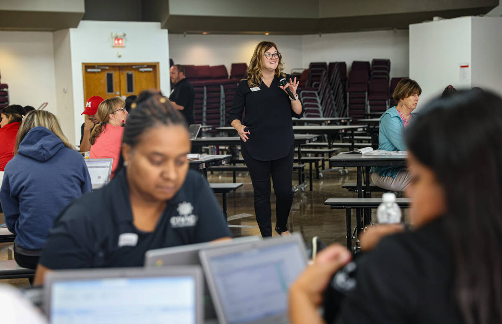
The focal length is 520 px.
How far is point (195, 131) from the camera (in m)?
6.621
